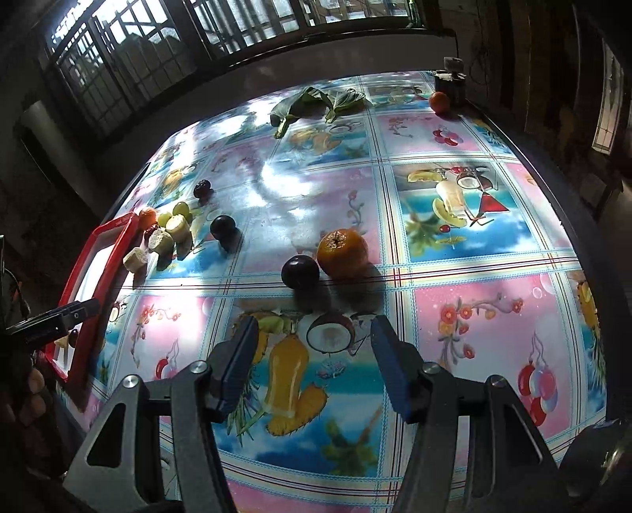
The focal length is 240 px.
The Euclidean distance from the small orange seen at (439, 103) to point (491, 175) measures 175 millimetres.
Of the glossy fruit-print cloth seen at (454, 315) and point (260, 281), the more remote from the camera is point (260, 281).
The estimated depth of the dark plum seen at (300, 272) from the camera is 176 millimetres.
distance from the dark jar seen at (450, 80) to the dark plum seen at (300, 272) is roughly 392 millimetres
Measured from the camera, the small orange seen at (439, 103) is 282 millimetres away.
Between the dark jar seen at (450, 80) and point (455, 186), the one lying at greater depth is the dark jar seen at (450, 80).
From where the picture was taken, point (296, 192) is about 260 millimetres away.
